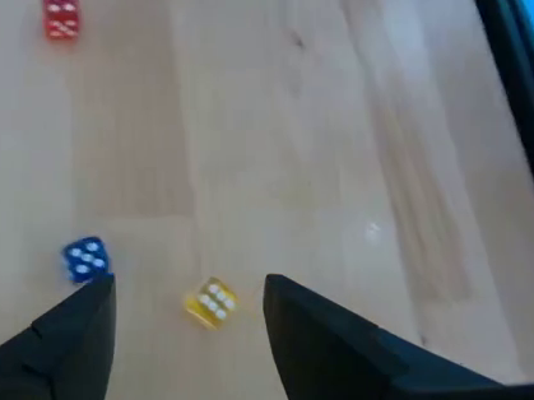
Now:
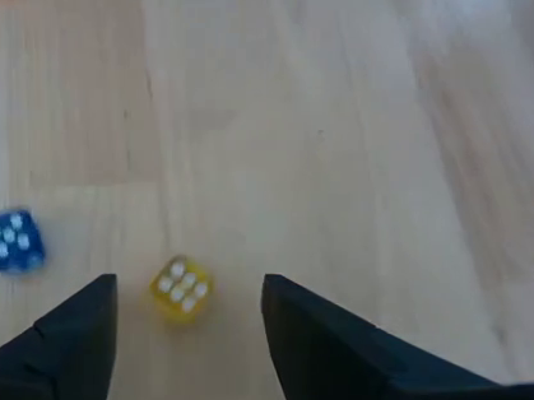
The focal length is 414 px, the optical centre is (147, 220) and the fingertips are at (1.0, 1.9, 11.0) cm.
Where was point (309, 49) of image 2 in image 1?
[303, 117]
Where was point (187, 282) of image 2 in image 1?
[219, 298]
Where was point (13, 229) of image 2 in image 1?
[90, 252]
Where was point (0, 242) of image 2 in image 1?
[80, 262]
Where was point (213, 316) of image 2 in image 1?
[233, 324]
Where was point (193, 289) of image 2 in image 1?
[223, 304]
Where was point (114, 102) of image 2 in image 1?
[156, 151]
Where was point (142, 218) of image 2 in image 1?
[179, 245]
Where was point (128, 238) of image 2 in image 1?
[169, 261]
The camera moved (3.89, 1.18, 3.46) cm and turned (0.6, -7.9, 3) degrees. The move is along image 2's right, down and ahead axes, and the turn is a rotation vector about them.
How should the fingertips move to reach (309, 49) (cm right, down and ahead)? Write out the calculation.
Same point in image 1: (303, 117)
Lens distortion: small
With the camera's turn undone = (303, 117) rotated by (-0.6, 7.9, -3) degrees = (366, 105)
Shift in x = 366 − 309 = 57 px
Pixels from centre = 366 − 147 = 219 px
Depth = (focal length × move right − pixels from centre × move ahead) ÷ shift = (414 × 3.89 − 219 × 3.46) ÷ 57 = (1610.46 − 757.74) ÷ 57 = 852.72 ÷ 57 = 15.0 cm
Right of the camera = (x − centre x) × depth ÷ focal length = (309 − 147) × 15.0 ÷ 414 = 5.9 cm
Down from the camera = (y − centre y) × depth ÷ focal length = (49 − 220) × 15.0 ÷ 414 = -6.2 cm
Offset = (right, down, depth) − fingertips = (5.9, -6.2, 15.0) − (1.0, 1.9, 11.0) = (4.9, -8.1, 4.0) cm
Between the fingers? no
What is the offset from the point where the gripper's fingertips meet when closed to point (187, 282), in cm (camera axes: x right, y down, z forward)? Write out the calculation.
Same point in image 1: (219, 298)
Lens distortion: small
With the camera's turn undone = (219, 298) rotated by (-0.6, 7.9, -3) degrees = (284, 300)
Shift in x = 284 − 187 = 97 px
Pixels from centre = 284 − 147 = 137 px
Depth = (focal length × move right − pixels from centre × move ahead) ÷ shift = (414 × 3.89 − 137 × 3.46) ÷ 97 = (1610.46 − 474.02) ÷ 97 = 1136.44 ÷ 97 = 11.7 cm
Right of the camera = (x − centre x) × depth ÷ focal length = (187 − 147) × 11.7 ÷ 414 = 1.1 cm
Down from the camera = (y − centre y) × depth ÷ focal length = (282 − 220) × 11.7 ÷ 414 = 1.8 cm
Offset = (right, down, depth) − fingertips = (1.1, 1.8, 11.7) − (1.0, 1.9, 11.0) = (0.1, -0.1, 0.7) cm
Between the fingers? maybe
